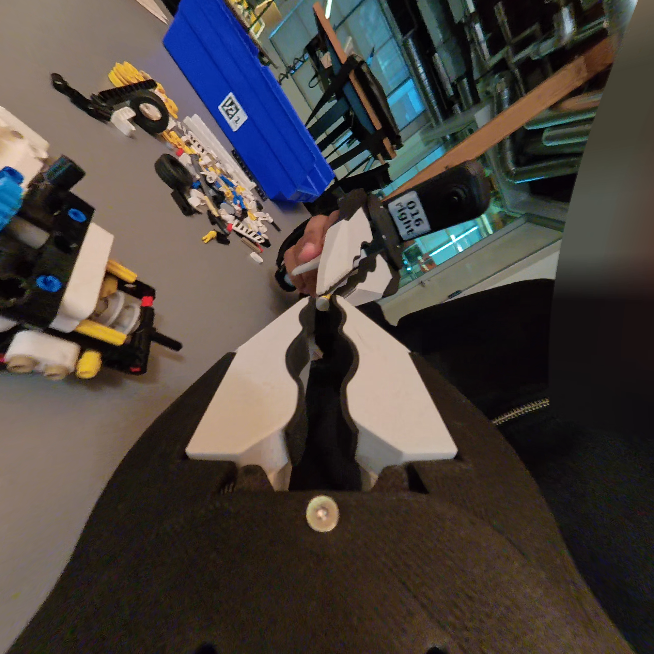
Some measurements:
- depth of the spot at (x=177, y=393): 15.3 centimeters
- depth of the spot at (x=468, y=299): 35.2 centimeters
- depth of the spot at (x=506, y=371): 26.2 centimeters
